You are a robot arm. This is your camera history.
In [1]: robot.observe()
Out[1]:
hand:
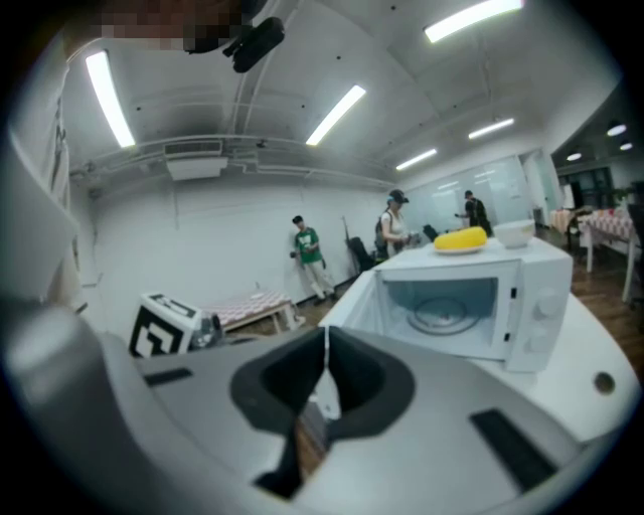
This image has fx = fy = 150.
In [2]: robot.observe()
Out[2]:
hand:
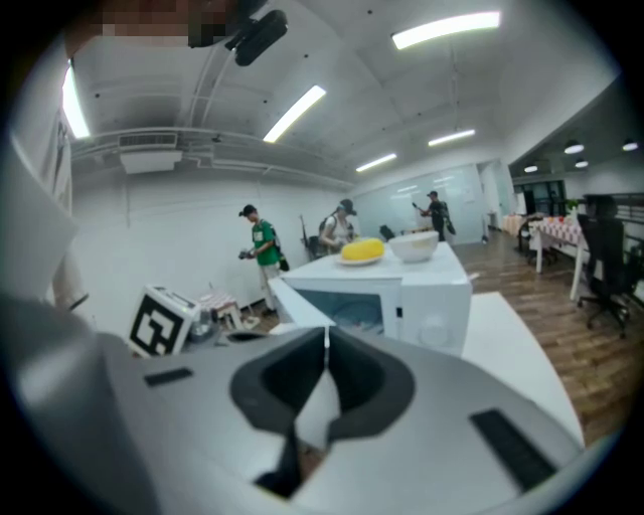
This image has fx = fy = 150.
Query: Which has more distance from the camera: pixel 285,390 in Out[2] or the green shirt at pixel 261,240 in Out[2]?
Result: The green shirt at pixel 261,240 in Out[2]
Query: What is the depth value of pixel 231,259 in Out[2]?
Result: 2.69 m
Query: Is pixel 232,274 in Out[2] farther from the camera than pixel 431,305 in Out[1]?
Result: Yes
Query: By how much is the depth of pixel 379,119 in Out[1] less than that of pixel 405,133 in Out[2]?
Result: 0.66 m
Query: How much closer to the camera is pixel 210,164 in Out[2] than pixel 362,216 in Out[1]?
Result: 2.35 m
